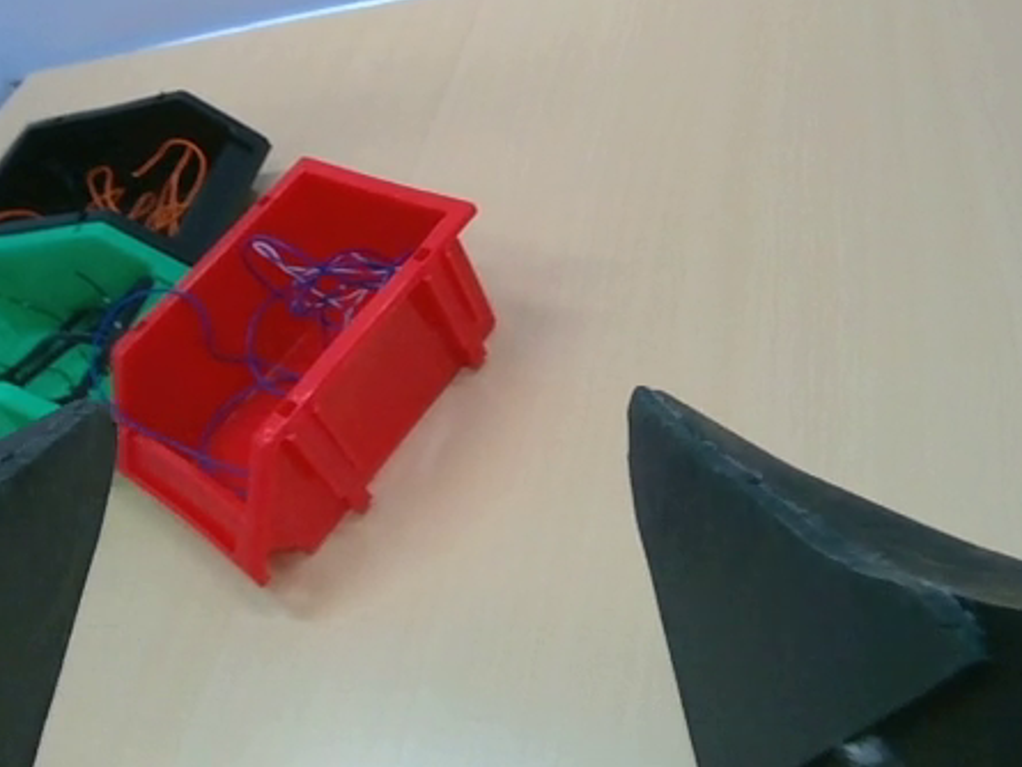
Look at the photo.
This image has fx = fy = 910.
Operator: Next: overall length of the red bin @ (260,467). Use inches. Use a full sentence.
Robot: Lengthwise, the red bin @ (260,467) comes in at around 7.6in.
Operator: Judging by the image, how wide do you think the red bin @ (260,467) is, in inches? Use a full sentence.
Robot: The red bin @ (260,467) measures 5.2in across.
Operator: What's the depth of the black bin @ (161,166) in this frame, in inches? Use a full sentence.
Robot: From the viewpoint of this photo, the black bin @ (161,166) is 24.3in away.
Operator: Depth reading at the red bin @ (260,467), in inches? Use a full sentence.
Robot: Along the camera's viewing axis, the red bin @ (260,467) is 14.1in out.
